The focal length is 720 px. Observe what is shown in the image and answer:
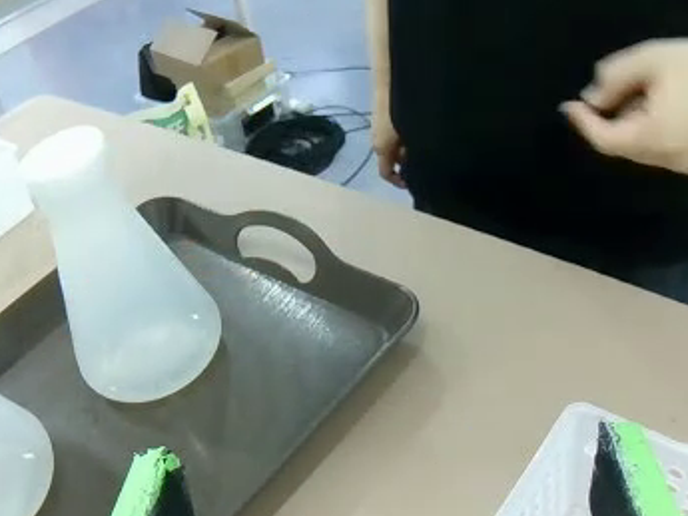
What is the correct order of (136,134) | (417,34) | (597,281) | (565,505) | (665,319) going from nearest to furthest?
(565,505)
(665,319)
(597,281)
(417,34)
(136,134)

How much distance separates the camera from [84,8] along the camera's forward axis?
160.69 inches

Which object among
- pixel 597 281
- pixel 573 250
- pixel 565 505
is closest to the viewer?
pixel 565 505

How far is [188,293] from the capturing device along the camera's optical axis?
1.490ft

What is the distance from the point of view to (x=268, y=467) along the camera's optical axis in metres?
0.41

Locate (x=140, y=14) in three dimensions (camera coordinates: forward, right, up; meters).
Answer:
(3.766, -1.135, 1.353)

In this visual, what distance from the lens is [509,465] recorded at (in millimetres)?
389

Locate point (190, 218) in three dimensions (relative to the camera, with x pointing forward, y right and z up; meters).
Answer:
(0.589, -0.127, 0.033)

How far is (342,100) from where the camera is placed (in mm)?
2558

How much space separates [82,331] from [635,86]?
1.204 ft

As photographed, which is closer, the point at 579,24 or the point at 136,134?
the point at 579,24

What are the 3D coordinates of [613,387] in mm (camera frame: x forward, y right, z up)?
(416, 164, -78)

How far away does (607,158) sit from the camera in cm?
53.1

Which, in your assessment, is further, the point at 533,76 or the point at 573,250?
the point at 573,250

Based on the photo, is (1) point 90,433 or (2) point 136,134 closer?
(1) point 90,433

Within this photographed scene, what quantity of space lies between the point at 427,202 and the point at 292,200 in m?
0.14

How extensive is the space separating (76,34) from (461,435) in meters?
3.91

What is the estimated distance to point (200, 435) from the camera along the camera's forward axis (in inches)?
17.27

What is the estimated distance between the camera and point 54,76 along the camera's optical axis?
3319mm

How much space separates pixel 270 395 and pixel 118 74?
9.933 feet

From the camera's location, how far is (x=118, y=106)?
113.70 inches

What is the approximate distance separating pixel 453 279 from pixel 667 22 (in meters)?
0.24

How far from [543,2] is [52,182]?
337 millimetres
